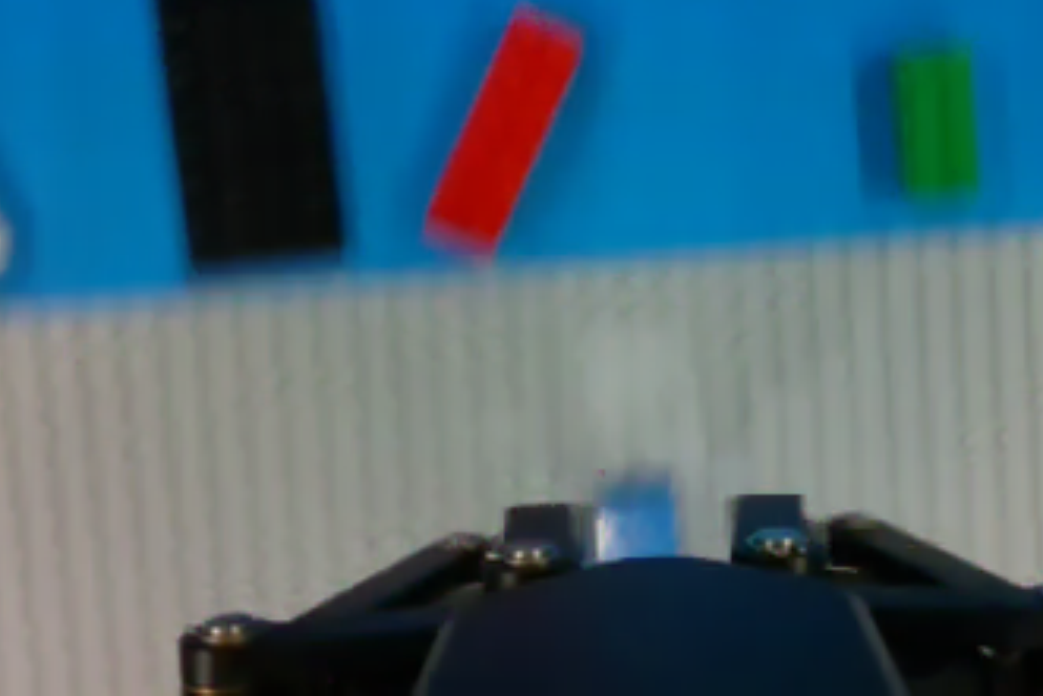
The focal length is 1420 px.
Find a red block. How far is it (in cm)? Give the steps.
Position in the image: (534, 67)
Edges: (453, 248), (554, 20)
Span in the image = √((554 - 453)² + (248 - 20)²) = 249 px
Actual span ≈ 5.2 cm
Distance = focal length × actual span / span in the image = 1420 × 5.2 / 249 = 29.7 cm
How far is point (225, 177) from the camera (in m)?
0.298
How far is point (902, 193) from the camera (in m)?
0.312
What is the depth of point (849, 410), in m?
0.314
